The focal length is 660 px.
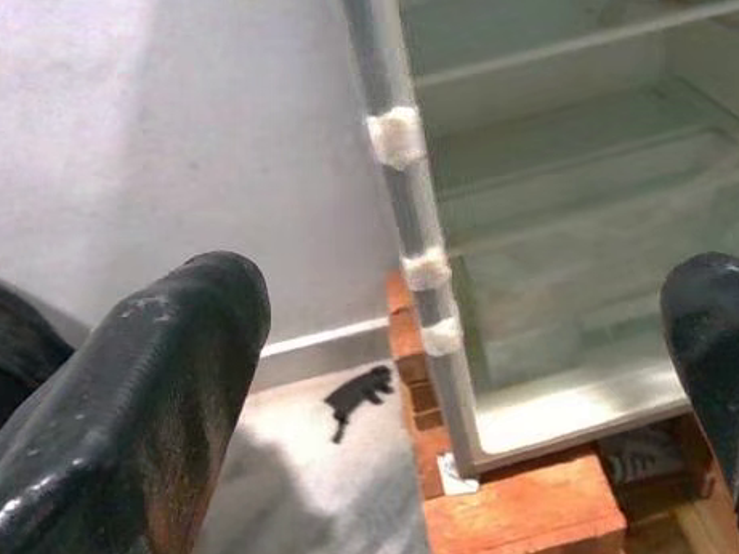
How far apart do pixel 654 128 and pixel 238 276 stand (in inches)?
29.78

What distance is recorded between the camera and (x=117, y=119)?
870 millimetres

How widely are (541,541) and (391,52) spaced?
528 mm

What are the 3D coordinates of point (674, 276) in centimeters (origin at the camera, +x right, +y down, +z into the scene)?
(4.8, 0.0, 9.7)

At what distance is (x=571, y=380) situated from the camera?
0.751 metres

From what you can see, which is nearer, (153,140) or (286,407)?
(153,140)

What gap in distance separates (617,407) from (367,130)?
0.461m

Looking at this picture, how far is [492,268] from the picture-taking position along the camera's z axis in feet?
2.150

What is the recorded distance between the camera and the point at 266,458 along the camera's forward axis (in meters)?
1.061

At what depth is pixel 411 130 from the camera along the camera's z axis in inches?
17.81

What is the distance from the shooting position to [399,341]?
927 millimetres

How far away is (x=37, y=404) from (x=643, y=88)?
2.866 ft

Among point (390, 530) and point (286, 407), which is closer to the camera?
point (390, 530)

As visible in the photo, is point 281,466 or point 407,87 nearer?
point 407,87

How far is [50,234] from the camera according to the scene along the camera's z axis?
0.958 meters

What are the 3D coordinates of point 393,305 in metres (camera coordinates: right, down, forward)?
(0.038, 0.041, 0.975)

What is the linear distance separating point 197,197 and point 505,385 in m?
0.505

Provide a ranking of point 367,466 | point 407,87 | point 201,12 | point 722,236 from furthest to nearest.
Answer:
point 367,466, point 201,12, point 722,236, point 407,87

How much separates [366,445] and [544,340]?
41.1cm

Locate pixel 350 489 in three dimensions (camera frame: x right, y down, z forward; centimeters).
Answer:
(-2.6, 31.5, 98.4)

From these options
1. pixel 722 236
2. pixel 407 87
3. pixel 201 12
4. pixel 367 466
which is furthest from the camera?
pixel 367 466

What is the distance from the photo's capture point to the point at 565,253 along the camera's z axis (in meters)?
0.658

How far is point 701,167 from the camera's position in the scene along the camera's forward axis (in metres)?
0.661
